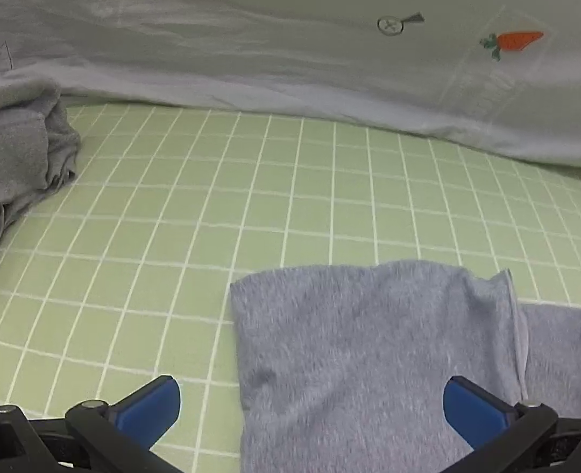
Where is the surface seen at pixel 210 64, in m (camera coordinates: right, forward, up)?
(-0.099, 0.451, 0.210)

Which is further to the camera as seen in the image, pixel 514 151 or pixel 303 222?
pixel 514 151

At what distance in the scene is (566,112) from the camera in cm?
38.8

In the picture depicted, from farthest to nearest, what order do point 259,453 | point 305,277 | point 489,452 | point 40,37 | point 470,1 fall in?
point 40,37 > point 470,1 > point 305,277 > point 259,453 > point 489,452

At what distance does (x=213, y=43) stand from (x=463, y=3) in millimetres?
279

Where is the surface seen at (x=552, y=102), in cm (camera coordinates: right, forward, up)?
(30.6, 38.6, 17.1)

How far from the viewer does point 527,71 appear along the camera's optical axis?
0.37 metres

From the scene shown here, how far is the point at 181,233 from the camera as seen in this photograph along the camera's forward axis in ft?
1.10

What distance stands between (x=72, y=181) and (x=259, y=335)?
0.28 meters

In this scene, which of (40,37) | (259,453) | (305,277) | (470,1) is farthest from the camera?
(40,37)

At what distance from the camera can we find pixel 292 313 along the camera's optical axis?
0.26 metres

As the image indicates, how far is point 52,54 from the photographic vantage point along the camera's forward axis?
1.482 feet

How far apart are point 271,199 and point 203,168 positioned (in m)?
0.08

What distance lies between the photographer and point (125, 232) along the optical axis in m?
0.34

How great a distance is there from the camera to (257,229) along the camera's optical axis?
0.34 metres

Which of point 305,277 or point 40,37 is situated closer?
point 305,277

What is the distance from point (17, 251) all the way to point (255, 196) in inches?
9.33

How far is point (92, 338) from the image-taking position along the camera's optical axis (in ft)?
0.86

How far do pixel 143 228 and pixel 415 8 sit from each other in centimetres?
34.8

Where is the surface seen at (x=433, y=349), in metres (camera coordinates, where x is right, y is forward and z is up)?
(0.099, 0.257, -0.077)

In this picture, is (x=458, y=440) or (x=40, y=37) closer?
(x=458, y=440)

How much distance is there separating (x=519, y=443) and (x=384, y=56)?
0.43 m

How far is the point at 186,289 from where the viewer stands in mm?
296
